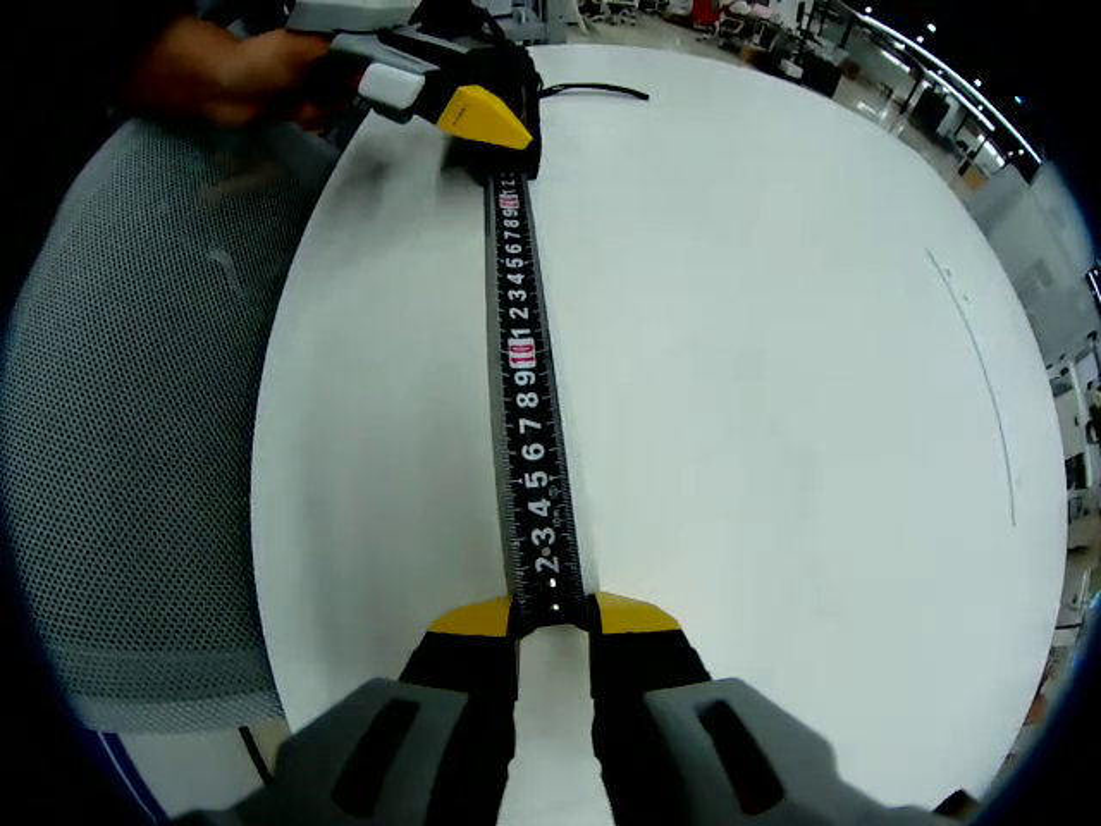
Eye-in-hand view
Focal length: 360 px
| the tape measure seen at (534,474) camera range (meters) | 0.127 |
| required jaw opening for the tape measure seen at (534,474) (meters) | 0.022 |
